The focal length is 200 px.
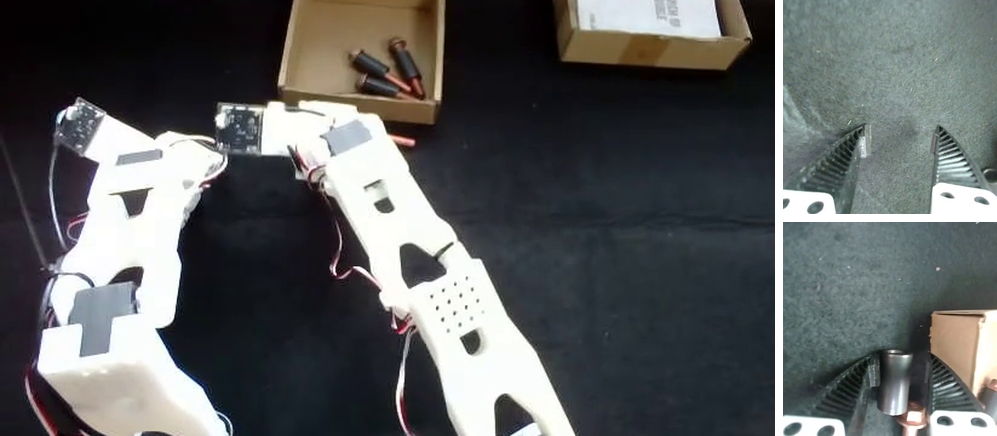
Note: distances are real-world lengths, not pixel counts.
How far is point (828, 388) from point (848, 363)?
1.17 inches

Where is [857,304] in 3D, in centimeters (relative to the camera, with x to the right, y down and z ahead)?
(-1.9, -1.5, 12.2)

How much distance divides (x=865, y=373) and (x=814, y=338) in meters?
0.034

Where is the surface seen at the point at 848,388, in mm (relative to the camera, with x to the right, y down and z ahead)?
(-20, 29, 100)

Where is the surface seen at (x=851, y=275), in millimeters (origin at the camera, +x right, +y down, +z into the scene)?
(-22, -31, 117)

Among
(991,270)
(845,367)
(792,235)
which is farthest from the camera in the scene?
(991,270)

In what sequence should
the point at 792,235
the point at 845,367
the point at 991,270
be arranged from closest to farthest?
the point at 792,235 < the point at 845,367 < the point at 991,270

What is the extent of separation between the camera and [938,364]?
0.119m

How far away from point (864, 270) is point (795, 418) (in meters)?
0.083

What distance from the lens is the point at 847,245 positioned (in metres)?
0.113

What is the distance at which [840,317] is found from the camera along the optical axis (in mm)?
118

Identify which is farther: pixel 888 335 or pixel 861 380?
pixel 888 335

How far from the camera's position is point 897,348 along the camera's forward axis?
13.9 centimetres

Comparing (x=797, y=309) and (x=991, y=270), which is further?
(x=991, y=270)

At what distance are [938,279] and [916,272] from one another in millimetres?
20

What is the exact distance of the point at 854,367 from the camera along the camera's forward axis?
11.5cm

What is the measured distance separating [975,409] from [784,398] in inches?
3.81

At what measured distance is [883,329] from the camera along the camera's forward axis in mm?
132

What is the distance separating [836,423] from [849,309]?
6.4cm

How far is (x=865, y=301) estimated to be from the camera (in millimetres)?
123

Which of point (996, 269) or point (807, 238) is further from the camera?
point (996, 269)

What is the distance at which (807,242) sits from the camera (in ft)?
0.342

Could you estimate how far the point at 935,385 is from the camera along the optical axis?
0.099 metres
